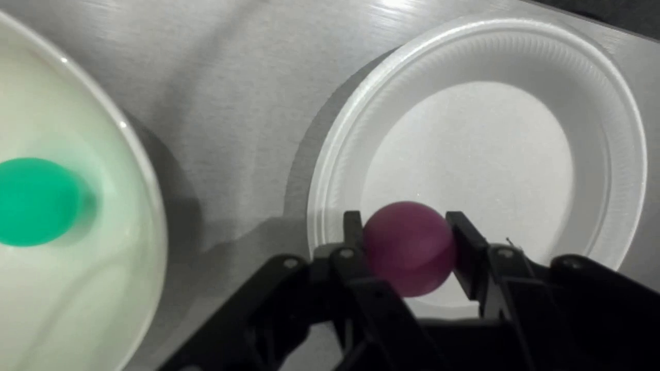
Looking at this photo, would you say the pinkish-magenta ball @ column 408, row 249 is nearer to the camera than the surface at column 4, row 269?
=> yes
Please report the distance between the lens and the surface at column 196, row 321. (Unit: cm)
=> 22.5 cm
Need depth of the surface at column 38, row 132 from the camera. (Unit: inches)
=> 6.9 in
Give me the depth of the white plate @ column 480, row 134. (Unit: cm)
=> 23.9 cm
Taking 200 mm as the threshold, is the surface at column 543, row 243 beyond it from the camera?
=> yes
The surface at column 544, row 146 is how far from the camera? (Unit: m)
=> 0.250 m
